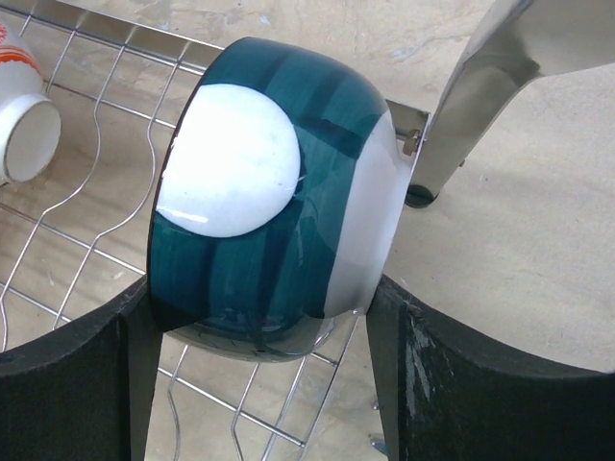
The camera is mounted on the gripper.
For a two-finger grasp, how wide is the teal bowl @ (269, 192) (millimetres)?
68 millimetres
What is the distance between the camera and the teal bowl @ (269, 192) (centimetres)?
10.6 centimetres
